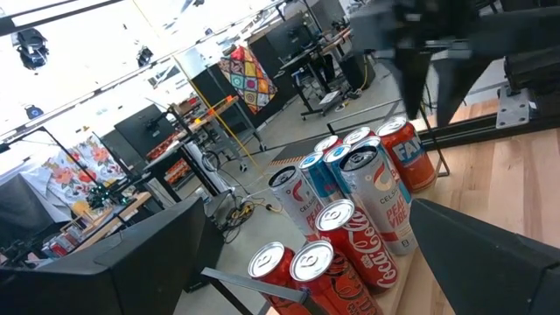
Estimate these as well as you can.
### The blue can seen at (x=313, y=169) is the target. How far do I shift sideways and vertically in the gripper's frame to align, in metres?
0.043 m to the right and 0.130 m down

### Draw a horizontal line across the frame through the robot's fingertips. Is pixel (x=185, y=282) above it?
no

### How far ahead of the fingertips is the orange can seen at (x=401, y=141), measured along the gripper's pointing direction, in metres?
0.338 m

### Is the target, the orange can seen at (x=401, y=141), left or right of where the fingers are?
right

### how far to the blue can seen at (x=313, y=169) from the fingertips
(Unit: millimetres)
393 mm

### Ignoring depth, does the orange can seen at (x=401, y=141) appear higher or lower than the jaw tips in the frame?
higher

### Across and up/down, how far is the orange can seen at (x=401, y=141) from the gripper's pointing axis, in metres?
0.178 m to the right and 0.070 m down

